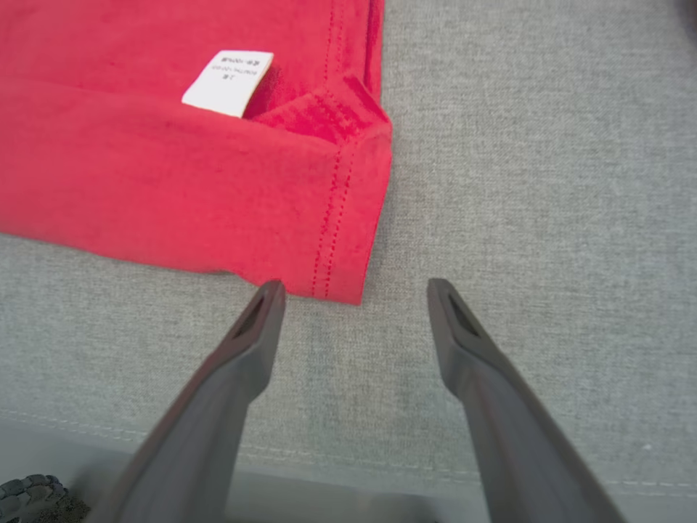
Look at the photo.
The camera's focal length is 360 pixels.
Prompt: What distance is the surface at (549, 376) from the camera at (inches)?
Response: 5.3 inches.

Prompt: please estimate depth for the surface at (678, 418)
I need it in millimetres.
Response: 127 millimetres.

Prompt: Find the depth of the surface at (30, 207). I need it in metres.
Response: 0.153 metres.

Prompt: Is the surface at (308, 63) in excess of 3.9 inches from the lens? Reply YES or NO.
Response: YES.

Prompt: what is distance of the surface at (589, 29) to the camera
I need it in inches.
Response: 5.4 inches.

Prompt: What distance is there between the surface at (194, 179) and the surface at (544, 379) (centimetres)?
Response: 15.3 centimetres.

